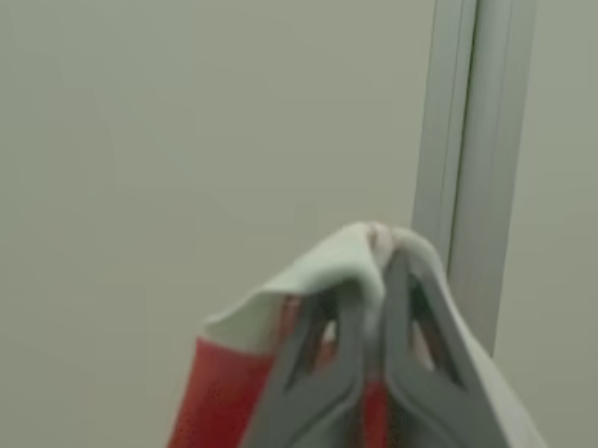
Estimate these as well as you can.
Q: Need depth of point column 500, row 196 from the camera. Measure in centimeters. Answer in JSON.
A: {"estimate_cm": 47.1}
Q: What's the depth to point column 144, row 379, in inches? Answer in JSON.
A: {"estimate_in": 16.7}
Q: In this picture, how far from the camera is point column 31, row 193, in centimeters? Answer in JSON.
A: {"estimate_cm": 39.9}
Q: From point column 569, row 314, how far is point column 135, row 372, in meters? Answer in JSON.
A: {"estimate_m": 0.282}
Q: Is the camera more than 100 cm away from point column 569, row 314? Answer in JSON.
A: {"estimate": false}
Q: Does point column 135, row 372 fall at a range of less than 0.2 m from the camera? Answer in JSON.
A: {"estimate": false}
